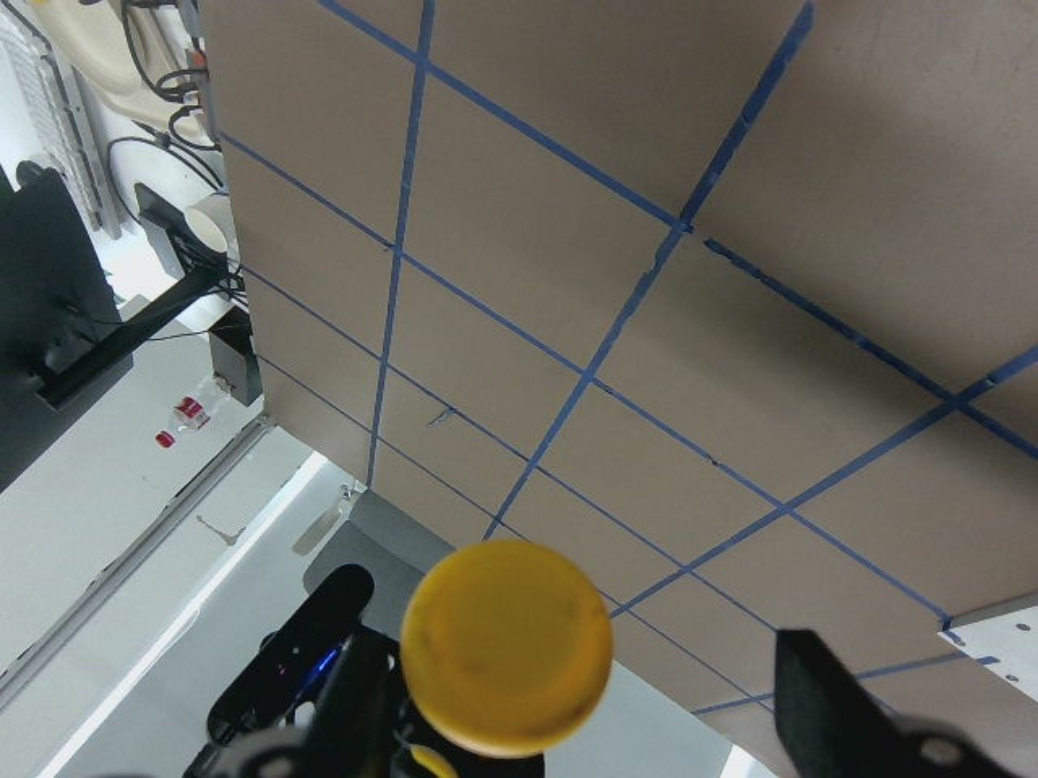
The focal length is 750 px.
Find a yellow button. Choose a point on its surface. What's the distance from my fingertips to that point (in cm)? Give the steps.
Where the fingertips would meet: at (578, 662), depth ≈ 16.0 cm
Yellow button: at (506, 641), depth ≈ 21.7 cm
Forward = object depth − fingertip depth = 21.7 − 16.0 = 5.7 cm
Right of the fingertips ≈ -1.6 cm
Down from the fingertips ≈ 1.4 cm
Straight-line distance = √(forward² + right² + down²) = √(5.7² + (-1.6)² + 1.4²) = 6.1 cm
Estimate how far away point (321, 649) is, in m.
0.295
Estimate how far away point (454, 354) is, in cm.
87.5
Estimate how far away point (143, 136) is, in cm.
105.0
